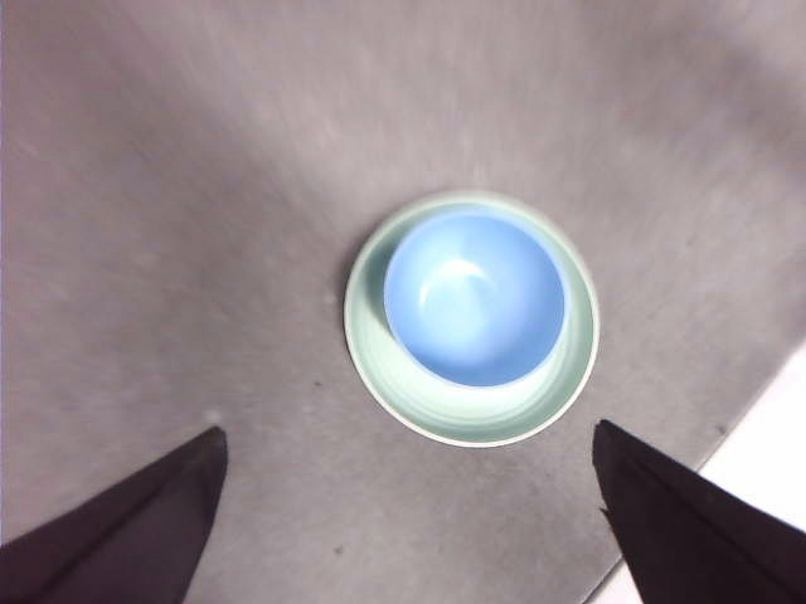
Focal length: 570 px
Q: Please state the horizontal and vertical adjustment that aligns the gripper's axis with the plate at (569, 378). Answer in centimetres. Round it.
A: Right by 13 centimetres and down by 15 centimetres.
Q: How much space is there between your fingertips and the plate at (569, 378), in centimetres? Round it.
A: 36 centimetres.
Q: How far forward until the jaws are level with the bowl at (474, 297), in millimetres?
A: 331 millimetres.
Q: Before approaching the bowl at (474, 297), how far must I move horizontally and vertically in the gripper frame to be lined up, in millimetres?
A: Right by 49 millimetres and down by 88 millimetres.
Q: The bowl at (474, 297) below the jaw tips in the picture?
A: No.
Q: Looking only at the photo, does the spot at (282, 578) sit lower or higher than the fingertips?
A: Lower.
